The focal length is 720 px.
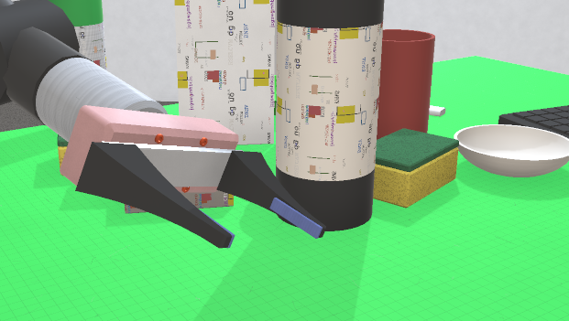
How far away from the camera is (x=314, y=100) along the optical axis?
19.77 inches

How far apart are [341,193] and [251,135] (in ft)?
0.706

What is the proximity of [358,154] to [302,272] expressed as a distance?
0.100 metres

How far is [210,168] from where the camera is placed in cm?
39.6

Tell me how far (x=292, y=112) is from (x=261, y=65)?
0.196 m

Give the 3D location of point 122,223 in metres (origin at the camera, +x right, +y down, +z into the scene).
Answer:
(-0.123, 0.048, 0.542)

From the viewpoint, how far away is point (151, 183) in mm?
319

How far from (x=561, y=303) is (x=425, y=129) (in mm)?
297

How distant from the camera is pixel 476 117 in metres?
0.826

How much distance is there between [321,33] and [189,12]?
8.86 inches

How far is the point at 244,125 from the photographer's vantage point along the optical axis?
0.717 meters

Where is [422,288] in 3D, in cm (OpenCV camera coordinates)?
(8.7, 8.1, 45.7)

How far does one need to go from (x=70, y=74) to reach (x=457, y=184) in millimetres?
359

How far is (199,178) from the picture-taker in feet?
1.288

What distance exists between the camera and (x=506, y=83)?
38.70 inches

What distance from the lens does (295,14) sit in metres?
0.490

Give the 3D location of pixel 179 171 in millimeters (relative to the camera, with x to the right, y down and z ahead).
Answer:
(-56, 6, 377)

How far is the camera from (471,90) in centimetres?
94.3
